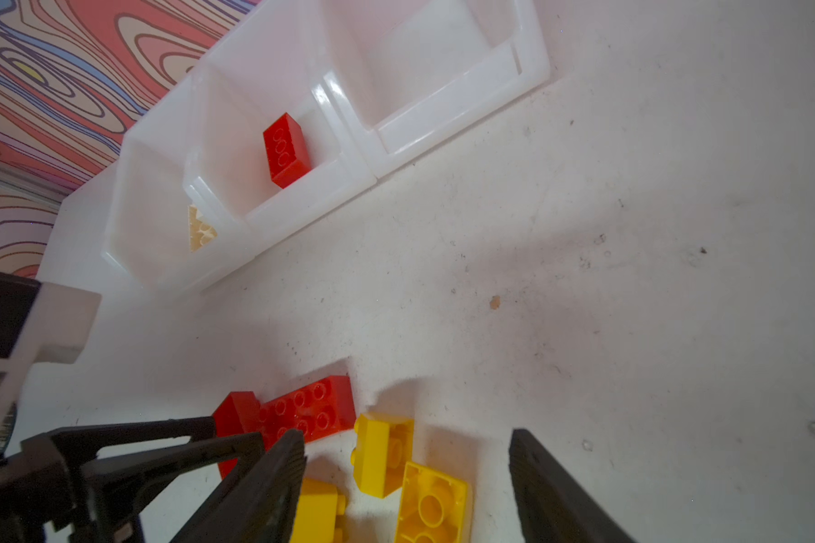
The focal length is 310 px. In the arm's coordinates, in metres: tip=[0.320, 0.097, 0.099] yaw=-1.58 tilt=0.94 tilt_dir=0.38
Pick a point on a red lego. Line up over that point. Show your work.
Red lego: pixel (284, 139)
Spot straight below the gripper: (472, 426)
Offset right in the picture ≈ -0.145 m
Offset up in the picture ≈ 0.224 m
Picture right, in the arm's axes = (cos(yaw), sin(yaw)) = (cos(-1.58), sin(-1.58)) = (-0.009, -1.000)
Picture up, in the arm's axes = (-sin(yaw), cos(yaw)) = (1.000, -0.009)
Move = offset right × picture right + offset up × picture up = -0.145 × (-0.009, -1.000) + 0.224 × (1.000, -0.009) = (0.225, 0.143) m
Goal = tip + move = (0.320, 0.097) + (0.225, 0.143) = (0.545, 0.240) m
Distance to move = √(0.225² + 0.143²) = 0.267 m
Lined up before moving (within 0.02 m)? 0.267 ≥ 0.02, so no
